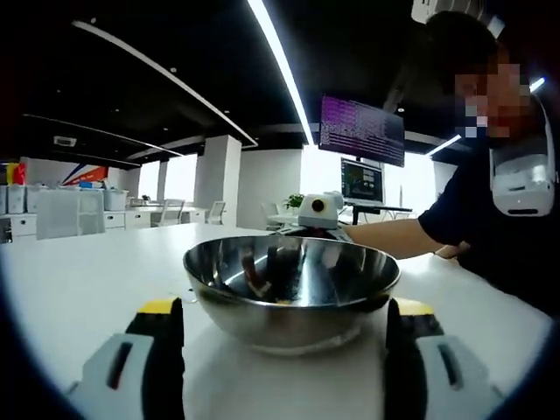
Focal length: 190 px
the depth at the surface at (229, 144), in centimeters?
About 421.0 centimeters
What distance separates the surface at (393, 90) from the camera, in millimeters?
About 2279 millimeters
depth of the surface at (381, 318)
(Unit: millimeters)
About 187 millimeters
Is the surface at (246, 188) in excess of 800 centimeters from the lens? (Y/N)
N
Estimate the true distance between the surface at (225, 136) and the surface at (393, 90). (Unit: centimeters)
About 388.2 centimeters
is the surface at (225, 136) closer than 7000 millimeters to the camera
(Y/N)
Y
